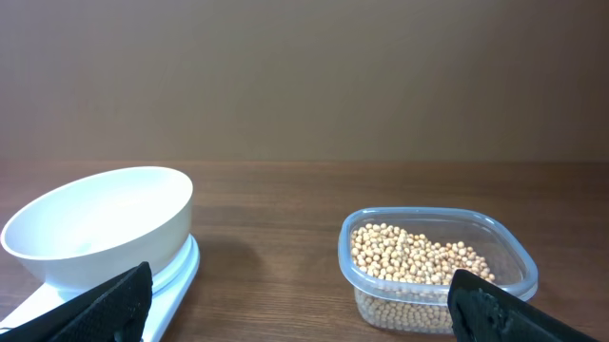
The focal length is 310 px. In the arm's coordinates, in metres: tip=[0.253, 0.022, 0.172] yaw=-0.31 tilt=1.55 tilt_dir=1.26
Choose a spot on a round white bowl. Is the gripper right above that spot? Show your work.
Round white bowl: at (108, 223)
Going straight down, the gripper lands: below the picture
Error right in the picture ~ -0.238 m
Error up in the picture ~ 0.232 m
Picture right, in the arm's axes = (cos(yaw), sin(yaw)) = (cos(-0.31), sin(-0.31)) = (0.952, -0.305)
Picture up, in the arm's axes = (-sin(yaw), cos(yaw)) = (0.305, 0.952)
Move = error right * picture right + error up * picture up = -0.238 * (0.952, -0.305) + 0.232 * (0.305, 0.952) = (-0.156, 0.293) m
Goal = tip + move = (0.253, 0.022) + (-0.156, 0.293) = (0.097, 0.315) m
Length of the move = sqrt((-0.156)**2 + 0.293**2) = 0.332 m
Lined up (within 0.02 m)? 0.332 >= 0.02, so no
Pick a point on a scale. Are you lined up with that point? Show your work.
Scale: at (172, 280)
Going straight down, the gripper lands: below the picture
Error right in the picture ~ -0.138 m
Error up in the picture ~ 0.163 m
Picture right, in the arm's axes = (cos(yaw), sin(yaw)) = (cos(-0.31), sin(-0.31)) = (0.952, -0.305)
Picture up, in the arm's axes = (-sin(yaw), cos(yaw)) = (0.305, 0.952)
Move = error right * picture right + error up * picture up = -0.138 * (0.952, -0.305) + 0.163 * (0.305, 0.952) = (-0.082, 0.197) m
Goal = tip + move = (0.253, 0.022) + (-0.082, 0.197) = (0.171, 0.219) m
Length of the move = sqrt((-0.082)**2 + 0.197**2) = 0.213 m
Lined up (within 0.02 m)? 0.213 >= 0.02, so no
